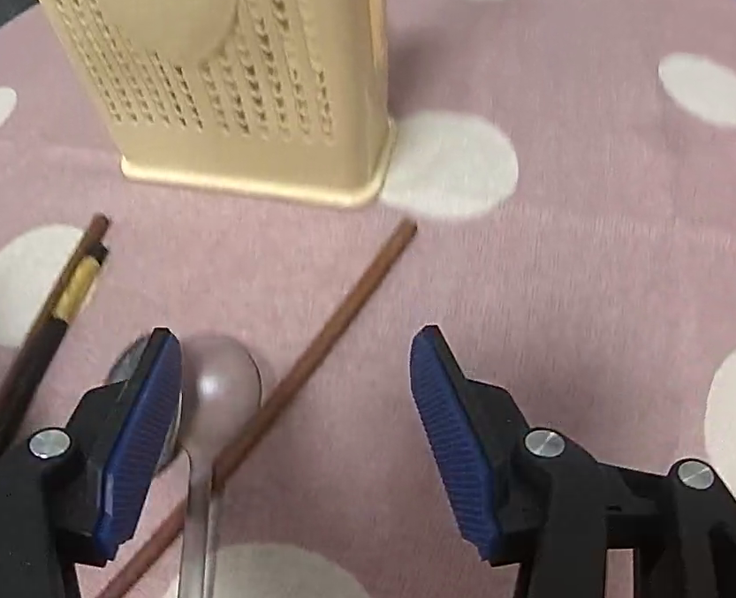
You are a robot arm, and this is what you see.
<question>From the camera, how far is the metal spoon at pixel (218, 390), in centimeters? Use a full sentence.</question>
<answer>From the lens, the metal spoon at pixel (218, 390) is about 17.7 centimeters away.</answer>
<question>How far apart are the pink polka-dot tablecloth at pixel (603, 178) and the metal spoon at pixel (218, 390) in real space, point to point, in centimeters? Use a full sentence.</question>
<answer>As the crow flies, the pink polka-dot tablecloth at pixel (603, 178) to the metal spoon at pixel (218, 390) is 18.7 centimeters.</answer>
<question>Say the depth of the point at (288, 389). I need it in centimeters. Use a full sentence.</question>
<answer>From the lens, the point at (288, 389) is about 18.4 centimeters away.</answer>
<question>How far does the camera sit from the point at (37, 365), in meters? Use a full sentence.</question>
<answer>In this image, the depth of the point at (37, 365) is roughly 0.189 meters.</answer>
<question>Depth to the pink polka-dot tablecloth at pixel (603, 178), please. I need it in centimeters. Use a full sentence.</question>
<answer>The pink polka-dot tablecloth at pixel (603, 178) is at a depth of 23.0 centimeters.</answer>
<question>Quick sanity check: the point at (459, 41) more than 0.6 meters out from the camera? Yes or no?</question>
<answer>No</answer>
